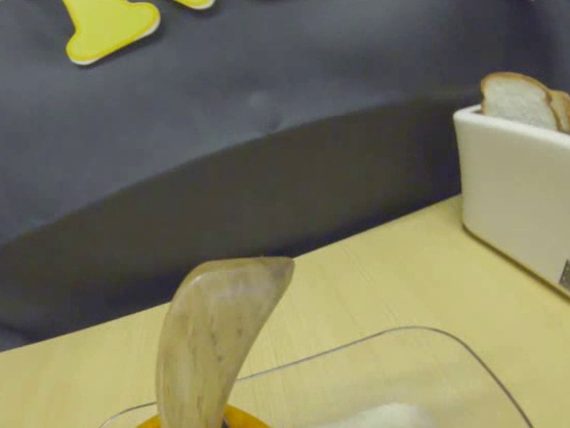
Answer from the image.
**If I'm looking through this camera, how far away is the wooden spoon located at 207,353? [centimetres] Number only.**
7.5

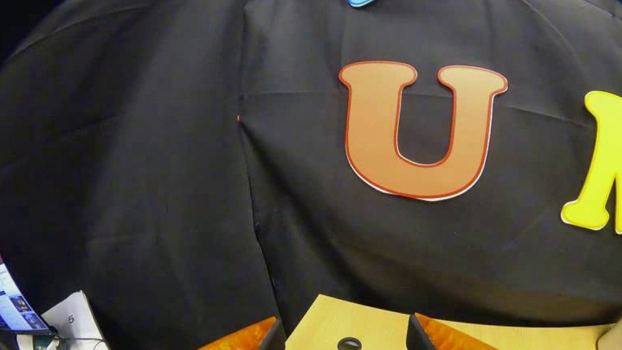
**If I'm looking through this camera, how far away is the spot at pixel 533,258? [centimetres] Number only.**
30.5

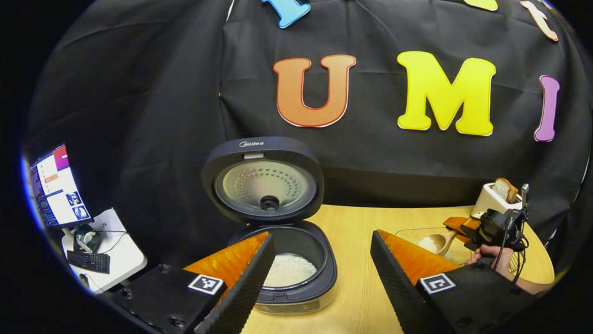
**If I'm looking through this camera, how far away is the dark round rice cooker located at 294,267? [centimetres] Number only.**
40.3

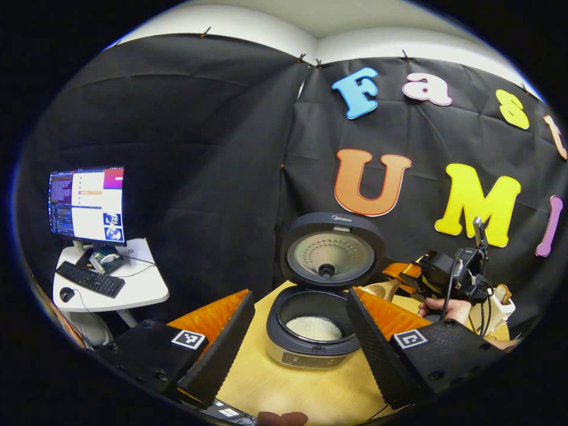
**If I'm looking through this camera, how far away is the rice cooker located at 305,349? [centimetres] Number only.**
24.3

